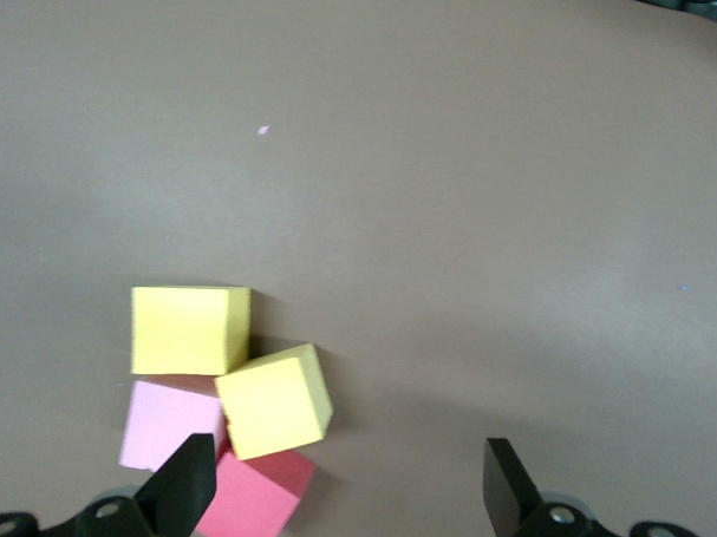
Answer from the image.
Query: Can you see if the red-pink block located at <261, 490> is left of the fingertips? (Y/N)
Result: Y
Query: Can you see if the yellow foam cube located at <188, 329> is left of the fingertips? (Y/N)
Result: Y
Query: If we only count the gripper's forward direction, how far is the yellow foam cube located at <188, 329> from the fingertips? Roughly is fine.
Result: 15 centimeters.
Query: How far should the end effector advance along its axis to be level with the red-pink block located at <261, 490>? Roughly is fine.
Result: Estimated 14 centimeters.
